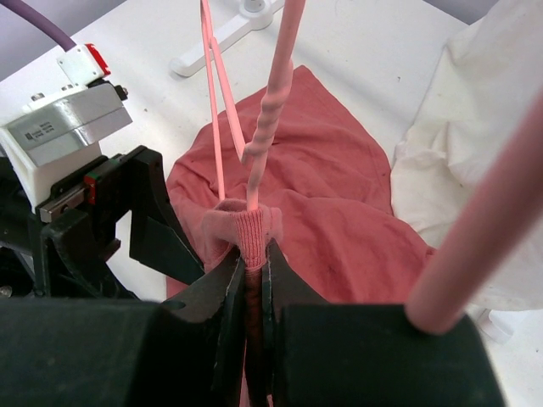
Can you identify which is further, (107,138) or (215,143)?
(107,138)

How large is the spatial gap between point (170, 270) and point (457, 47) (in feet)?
1.74

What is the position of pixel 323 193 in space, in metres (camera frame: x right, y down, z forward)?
(0.068, -0.019, 0.434)

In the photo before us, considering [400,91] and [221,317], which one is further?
[400,91]

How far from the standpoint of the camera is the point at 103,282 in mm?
194

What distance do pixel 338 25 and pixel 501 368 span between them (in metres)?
0.65

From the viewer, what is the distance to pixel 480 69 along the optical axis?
0.47 m

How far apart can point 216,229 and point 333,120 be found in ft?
1.34

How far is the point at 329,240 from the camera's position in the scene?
1.283 feet

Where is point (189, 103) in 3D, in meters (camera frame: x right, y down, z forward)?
(-0.133, -0.171, 0.537)

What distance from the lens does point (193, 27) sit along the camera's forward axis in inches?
23.68

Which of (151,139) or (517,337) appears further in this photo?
(151,139)

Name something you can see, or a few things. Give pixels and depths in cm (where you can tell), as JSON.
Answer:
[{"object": "pink wire hanger", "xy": [270, 126]}, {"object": "cream garment", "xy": [483, 144], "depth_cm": 39.2}]

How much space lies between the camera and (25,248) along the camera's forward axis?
20.7 cm

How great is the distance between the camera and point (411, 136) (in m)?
0.47

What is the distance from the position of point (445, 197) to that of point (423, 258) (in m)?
0.11

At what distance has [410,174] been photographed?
0.45 metres

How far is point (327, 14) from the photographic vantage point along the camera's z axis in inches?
23.14
